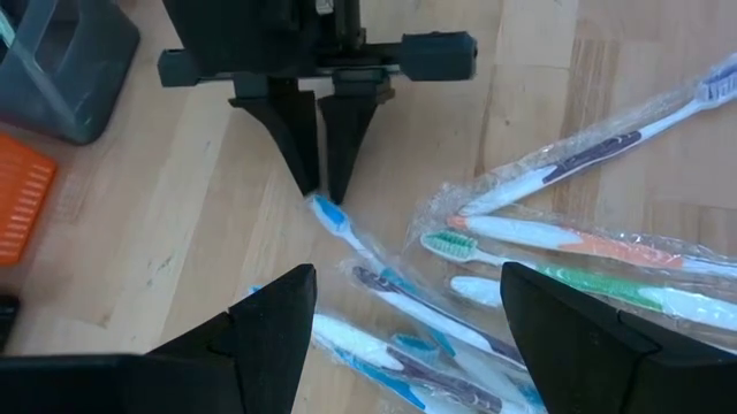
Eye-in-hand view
the green toothbrush left/right of gripper: Right
the grey bin at 65,63 left/right of gripper: Left
the orange bin at 27,167 left/right of gripper: Left
